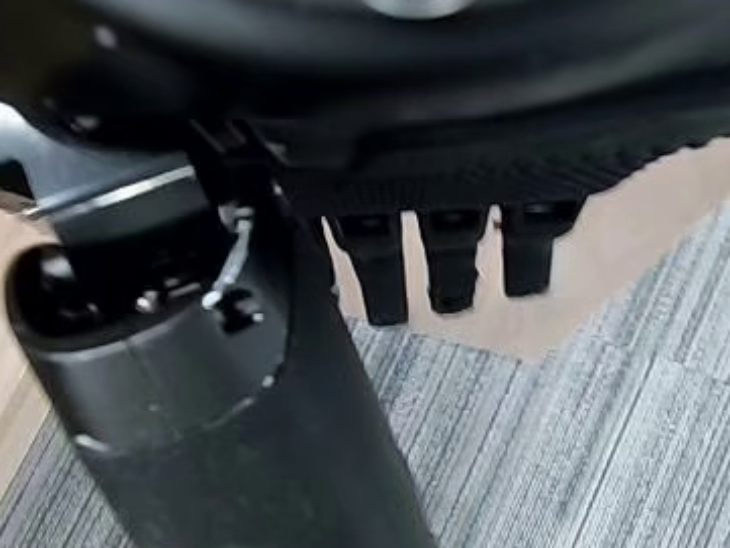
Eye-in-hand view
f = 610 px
The spot at (69, 241) and the spot at (417, 462): which of them is farther from the lens? Answer in a sentence. -> The farther one is the spot at (417, 462).
What distance is there between the spot at (494, 421) and the spot at (417, 462)? Tell me briefly. -> approx 0.08 metres
Estimate depth: the spot at (593, 255). Answer in a sentence. -> It's roughly 0.27 metres from the lens.
Depth of the spot at (462, 178) from the viewer? Tell me briefly. -> Close to 0.07 metres.
